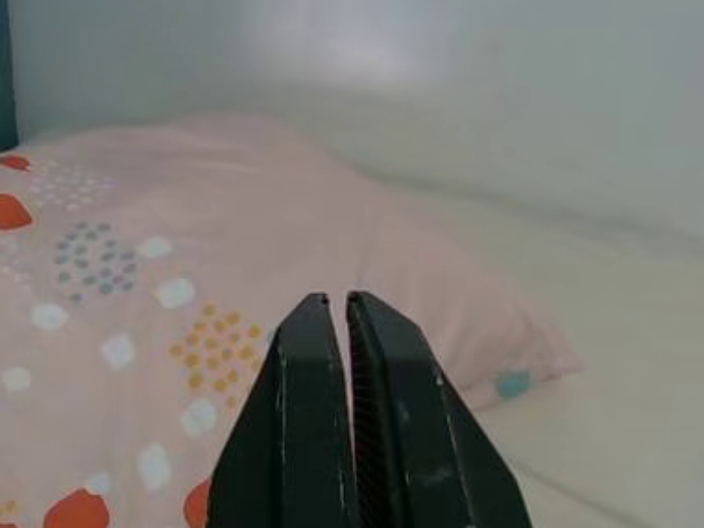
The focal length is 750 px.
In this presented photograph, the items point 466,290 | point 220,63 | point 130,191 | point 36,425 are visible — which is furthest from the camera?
point 220,63

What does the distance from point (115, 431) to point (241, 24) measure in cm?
57.1

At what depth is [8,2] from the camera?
792mm

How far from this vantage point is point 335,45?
83.0 cm

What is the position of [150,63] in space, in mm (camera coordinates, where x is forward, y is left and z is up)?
(850, 237, 236)

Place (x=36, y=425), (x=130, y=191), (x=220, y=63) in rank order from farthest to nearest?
(x=220, y=63), (x=130, y=191), (x=36, y=425)

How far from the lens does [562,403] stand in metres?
0.65

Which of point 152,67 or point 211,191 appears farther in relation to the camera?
point 152,67

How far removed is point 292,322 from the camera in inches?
3.69

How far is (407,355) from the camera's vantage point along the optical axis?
0.09 m

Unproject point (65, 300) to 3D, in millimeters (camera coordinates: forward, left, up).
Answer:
(407, 161, -21)

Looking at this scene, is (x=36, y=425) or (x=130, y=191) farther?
(x=130, y=191)

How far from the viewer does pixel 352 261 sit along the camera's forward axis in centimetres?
51.5

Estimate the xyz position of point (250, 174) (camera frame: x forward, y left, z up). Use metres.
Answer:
(0.549, 0.076, 0.067)

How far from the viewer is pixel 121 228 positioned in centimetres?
45.8

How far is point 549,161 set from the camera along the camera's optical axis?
885 mm

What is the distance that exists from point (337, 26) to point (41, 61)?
1.176 ft

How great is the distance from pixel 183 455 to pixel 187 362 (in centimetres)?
5.0

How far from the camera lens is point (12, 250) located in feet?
1.36

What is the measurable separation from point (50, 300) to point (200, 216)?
0.12 m

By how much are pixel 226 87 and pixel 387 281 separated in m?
0.44

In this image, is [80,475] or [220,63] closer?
[80,475]

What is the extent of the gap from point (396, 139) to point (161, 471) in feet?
1.90
